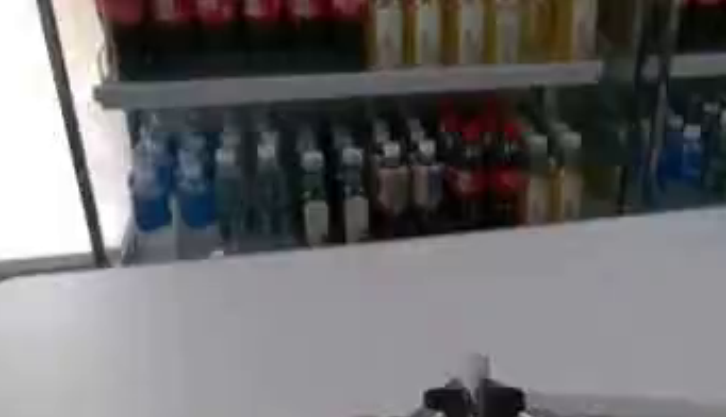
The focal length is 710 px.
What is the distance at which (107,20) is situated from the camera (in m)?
1.172

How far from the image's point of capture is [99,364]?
418 mm

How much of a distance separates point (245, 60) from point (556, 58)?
56.1 cm

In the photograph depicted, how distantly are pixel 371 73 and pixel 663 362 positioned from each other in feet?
2.966

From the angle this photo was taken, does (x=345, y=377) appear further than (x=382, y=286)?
No

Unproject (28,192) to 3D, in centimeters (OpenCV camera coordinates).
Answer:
(-83.8, -3.8, 186.3)

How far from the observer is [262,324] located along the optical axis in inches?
17.60

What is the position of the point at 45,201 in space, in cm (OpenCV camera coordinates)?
(-80.4, -1.7, 187.9)

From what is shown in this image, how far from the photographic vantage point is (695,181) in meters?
1.407

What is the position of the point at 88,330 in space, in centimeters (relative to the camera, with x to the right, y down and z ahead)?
(-16.8, 7.6, 45.0)

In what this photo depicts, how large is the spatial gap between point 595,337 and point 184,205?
97.6 centimetres

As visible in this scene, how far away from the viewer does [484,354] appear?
0.408 m

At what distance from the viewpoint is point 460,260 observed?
0.506 metres

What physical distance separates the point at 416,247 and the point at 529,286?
0.095 meters

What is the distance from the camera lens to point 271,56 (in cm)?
123.0

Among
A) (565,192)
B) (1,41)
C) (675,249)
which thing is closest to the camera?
(675,249)

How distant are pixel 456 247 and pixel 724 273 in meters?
0.192

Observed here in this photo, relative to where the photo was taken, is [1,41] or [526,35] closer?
[526,35]

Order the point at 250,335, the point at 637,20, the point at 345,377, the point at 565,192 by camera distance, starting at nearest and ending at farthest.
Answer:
the point at 345,377 < the point at 250,335 < the point at 637,20 < the point at 565,192

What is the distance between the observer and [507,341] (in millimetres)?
417

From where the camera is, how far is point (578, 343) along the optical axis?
1.350 feet

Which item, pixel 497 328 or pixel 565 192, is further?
pixel 565 192

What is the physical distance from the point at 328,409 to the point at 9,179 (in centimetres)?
171.3
